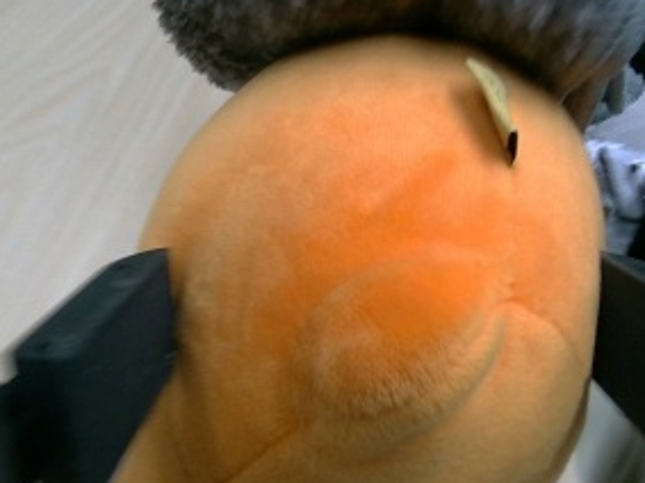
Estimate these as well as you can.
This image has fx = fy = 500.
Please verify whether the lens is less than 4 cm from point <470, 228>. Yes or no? No.
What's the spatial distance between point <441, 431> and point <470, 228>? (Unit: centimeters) 3.0 cm.
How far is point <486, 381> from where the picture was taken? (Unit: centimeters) 7.1 cm.
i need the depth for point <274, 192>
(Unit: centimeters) 8.2 cm.
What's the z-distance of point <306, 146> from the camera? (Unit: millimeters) 83 mm.
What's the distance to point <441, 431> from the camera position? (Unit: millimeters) 71 mm.
